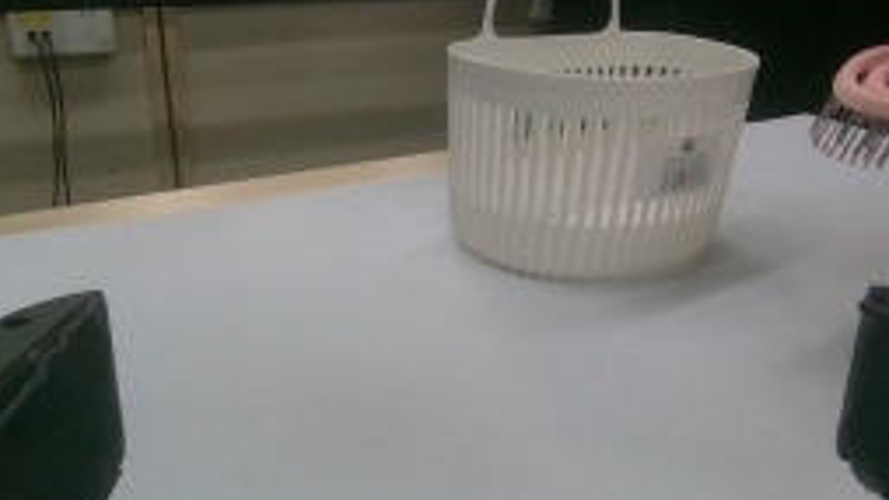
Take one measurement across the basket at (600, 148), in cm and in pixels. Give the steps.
Actual size ≈ 14.5 cm
Edge pixels: (449, 77), (738, 149)
Size in pixels = √((738 - 449)² + (149 - 77)²) = 298 px
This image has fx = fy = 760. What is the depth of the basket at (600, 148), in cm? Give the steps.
Depth = focal length × actual size / size in pixels = 760 × 14.5 / 298 = 37.0 cm
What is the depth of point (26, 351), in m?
0.07
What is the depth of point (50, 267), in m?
0.38
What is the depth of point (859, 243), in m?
0.43
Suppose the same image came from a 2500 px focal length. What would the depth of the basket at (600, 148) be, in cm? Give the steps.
Depth = focal length × actual size / size in pixels = 2500 × 14.5 / 298 = 121.6 cm
